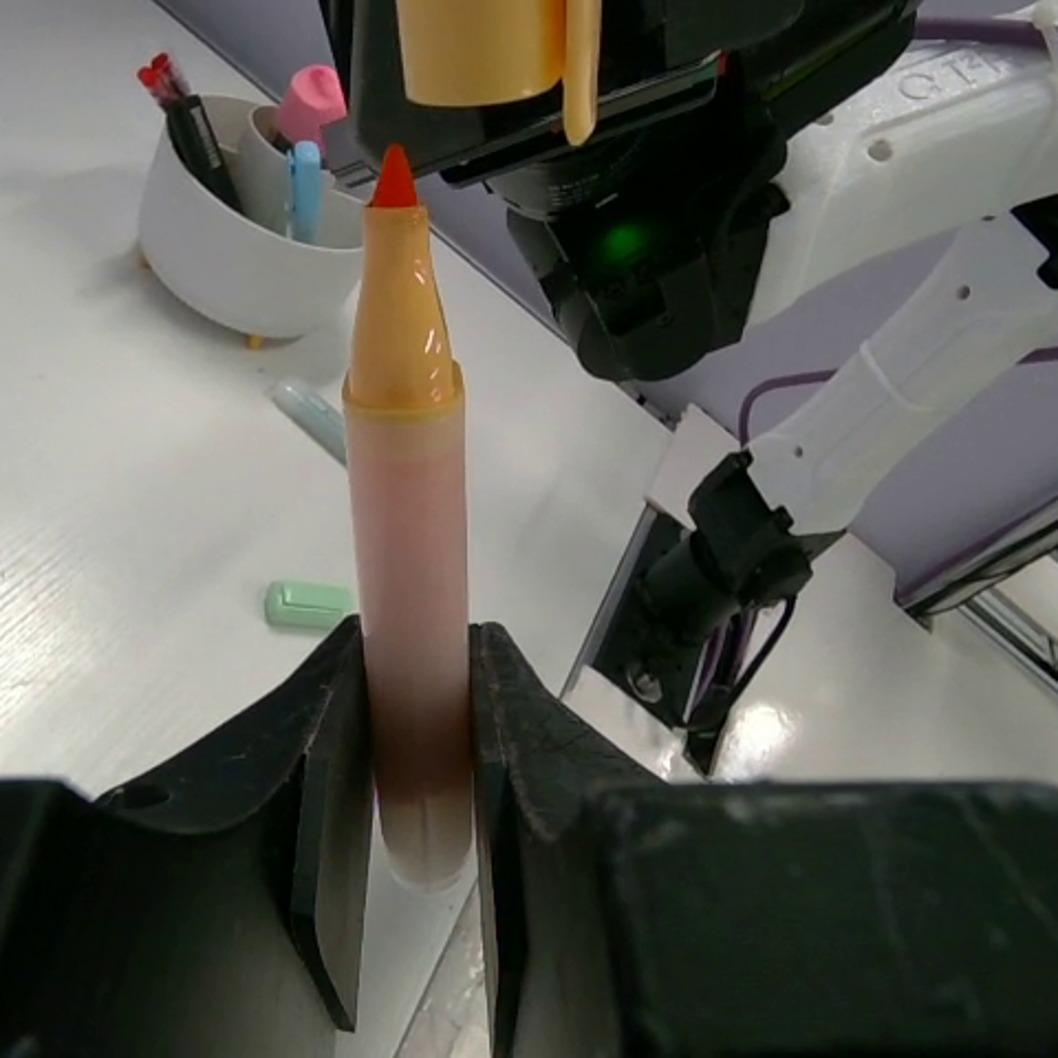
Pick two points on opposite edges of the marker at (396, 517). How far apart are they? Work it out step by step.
Actual size: about 1.4 cm
Endpoints: (353, 519), (466, 516)
Size in the image = sqrt((466 - 353)^2 + (519 - 516)^2) = 113 px
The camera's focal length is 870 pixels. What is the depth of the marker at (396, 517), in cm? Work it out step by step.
Distance from the camera = focal length * actual size / size in the image = 870 * 1.4 / 113 = 10.8 cm
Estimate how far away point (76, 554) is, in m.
0.424
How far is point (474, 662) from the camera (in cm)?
12.0
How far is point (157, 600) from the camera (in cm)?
43.3
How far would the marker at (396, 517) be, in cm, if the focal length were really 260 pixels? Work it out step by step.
Distance from the camera = focal length * actual size / size in the image = 260 * 1.4 / 113 = 3.2 cm
